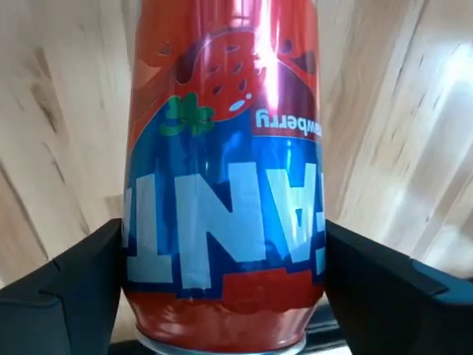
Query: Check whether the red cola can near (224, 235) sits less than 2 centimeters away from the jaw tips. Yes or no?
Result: no
